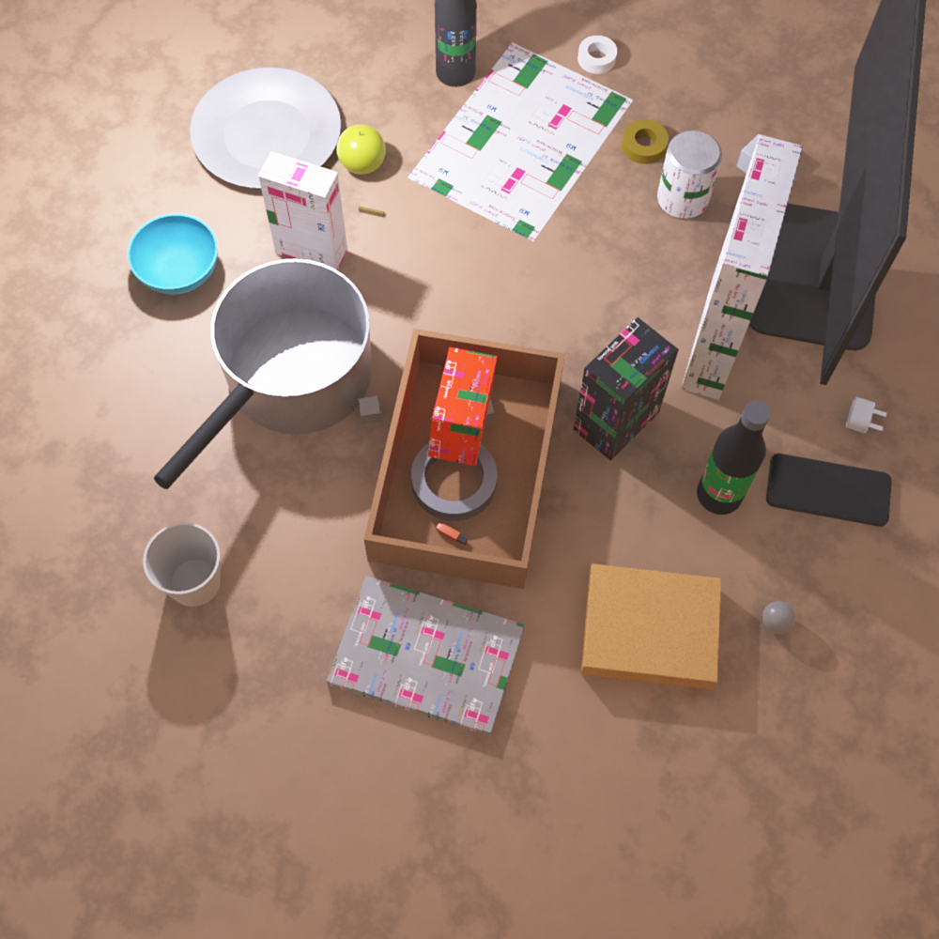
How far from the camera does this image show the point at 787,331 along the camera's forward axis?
1.785 m

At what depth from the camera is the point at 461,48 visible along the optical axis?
1.894m

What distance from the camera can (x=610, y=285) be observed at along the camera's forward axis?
1.824 m

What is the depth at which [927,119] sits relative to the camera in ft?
6.397

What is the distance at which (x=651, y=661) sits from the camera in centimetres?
156.6

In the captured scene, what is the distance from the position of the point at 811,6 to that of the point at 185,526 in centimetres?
126.6

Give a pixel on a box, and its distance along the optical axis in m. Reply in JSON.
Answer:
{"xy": [742, 265], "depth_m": 1.481}

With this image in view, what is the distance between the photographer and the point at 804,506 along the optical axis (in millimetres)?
1680

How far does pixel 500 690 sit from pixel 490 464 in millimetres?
294

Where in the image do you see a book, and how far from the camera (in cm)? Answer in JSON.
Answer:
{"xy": [426, 655], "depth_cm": 158.4}

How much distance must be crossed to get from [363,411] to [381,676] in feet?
1.160

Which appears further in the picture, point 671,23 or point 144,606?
point 671,23

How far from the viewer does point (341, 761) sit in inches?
60.92

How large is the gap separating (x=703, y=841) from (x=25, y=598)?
0.872 meters

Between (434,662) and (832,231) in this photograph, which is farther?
(832,231)

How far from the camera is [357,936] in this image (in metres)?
1.467

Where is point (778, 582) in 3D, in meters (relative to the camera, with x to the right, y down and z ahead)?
(0.389, 0.142, 1.645)

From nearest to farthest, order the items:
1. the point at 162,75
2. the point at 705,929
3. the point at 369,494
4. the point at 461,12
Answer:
the point at 705,929 → the point at 369,494 → the point at 461,12 → the point at 162,75

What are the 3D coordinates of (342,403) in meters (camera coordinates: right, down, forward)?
(-0.164, -0.086, 1.692)
